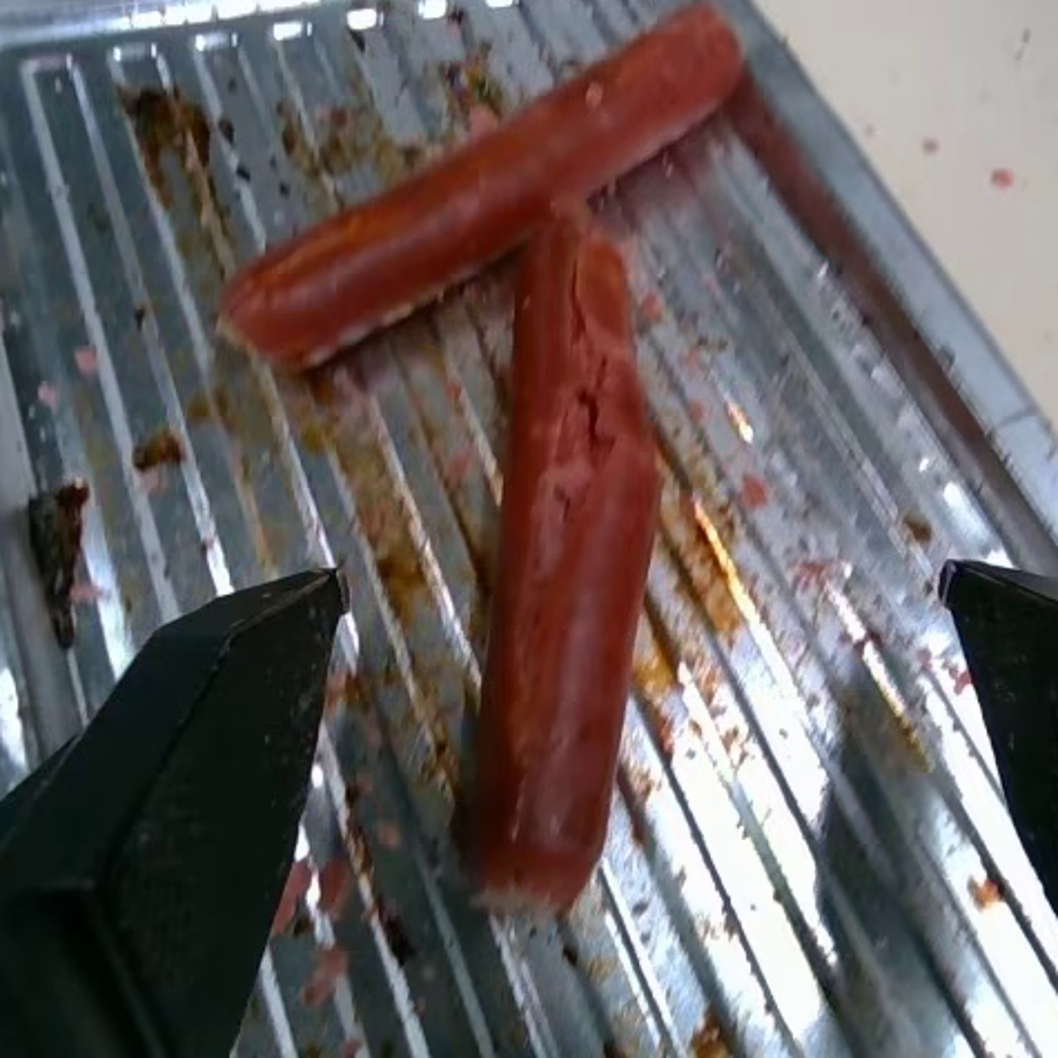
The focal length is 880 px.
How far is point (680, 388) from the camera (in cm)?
14.1
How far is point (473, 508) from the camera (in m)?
0.128
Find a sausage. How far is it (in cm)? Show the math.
Position in the image: (377, 261)
Endpoints: (458, 151), (513, 245)
Apparent size = sqrt((513 - 458)**2 + (245 - 151)**2) = 109 px
True size ~ 1.6 cm
Distance = focal length * true size / apparent size = 880 * 1.6 / 109 = 12.9 cm
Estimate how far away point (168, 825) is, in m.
0.060
